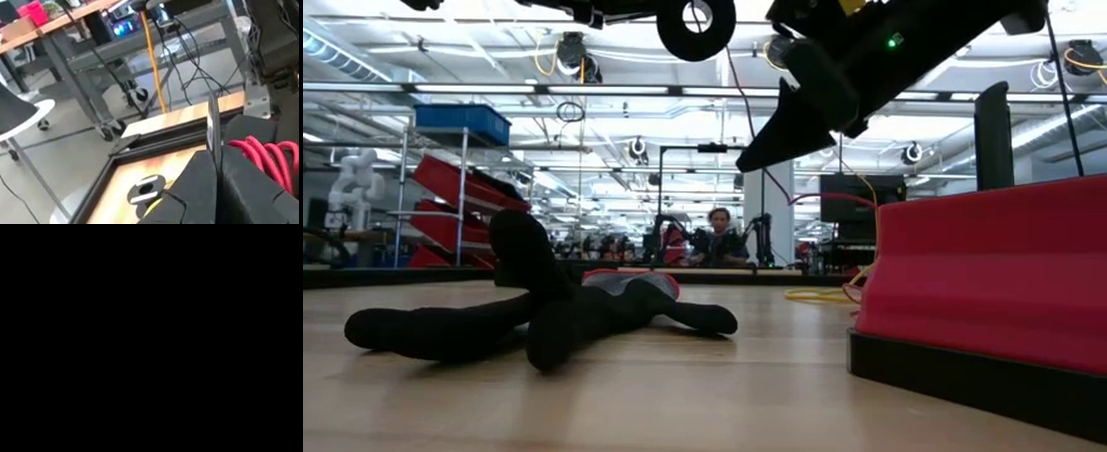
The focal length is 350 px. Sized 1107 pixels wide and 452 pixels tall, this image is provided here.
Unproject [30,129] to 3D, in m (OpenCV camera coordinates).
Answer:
(-1.259, 0.188, 3.871)

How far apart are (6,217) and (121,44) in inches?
54.99

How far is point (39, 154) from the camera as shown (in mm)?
3205

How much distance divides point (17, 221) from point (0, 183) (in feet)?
2.63

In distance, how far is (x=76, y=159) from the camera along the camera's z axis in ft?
9.05

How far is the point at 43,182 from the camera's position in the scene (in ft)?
6.61

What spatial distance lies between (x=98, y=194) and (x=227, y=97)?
1.111 ft

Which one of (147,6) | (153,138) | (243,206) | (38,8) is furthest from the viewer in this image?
(38,8)

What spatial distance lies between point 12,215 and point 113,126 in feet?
3.04

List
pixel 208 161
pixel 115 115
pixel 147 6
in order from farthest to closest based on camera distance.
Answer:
pixel 115 115
pixel 147 6
pixel 208 161

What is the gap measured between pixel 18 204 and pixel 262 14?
2.44m

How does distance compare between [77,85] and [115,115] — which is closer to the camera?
[77,85]

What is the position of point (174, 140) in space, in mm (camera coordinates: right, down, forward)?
(50, 56, 688)

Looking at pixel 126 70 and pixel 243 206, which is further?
pixel 126 70

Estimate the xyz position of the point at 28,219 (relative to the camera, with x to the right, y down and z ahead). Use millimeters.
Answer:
(-752, 672, 2276)

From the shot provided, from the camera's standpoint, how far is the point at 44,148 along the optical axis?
3.32m

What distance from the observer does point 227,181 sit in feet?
0.26

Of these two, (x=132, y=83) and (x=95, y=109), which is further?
(x=132, y=83)

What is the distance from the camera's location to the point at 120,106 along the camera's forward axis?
308.6 cm

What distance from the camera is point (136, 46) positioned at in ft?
7.92

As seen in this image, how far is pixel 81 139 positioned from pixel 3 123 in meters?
1.28

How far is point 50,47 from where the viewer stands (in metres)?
2.52

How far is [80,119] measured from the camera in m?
3.50
